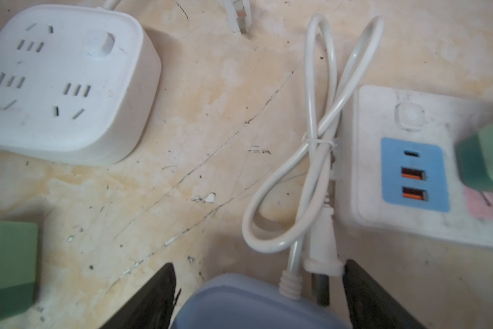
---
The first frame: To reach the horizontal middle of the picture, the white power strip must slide left.
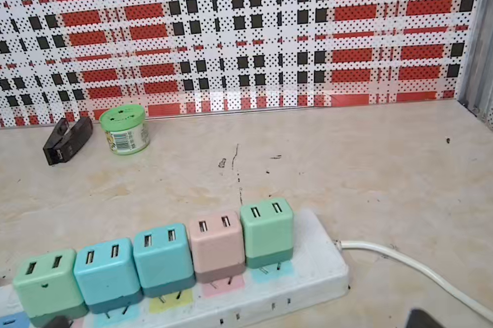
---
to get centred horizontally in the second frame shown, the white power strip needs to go right.
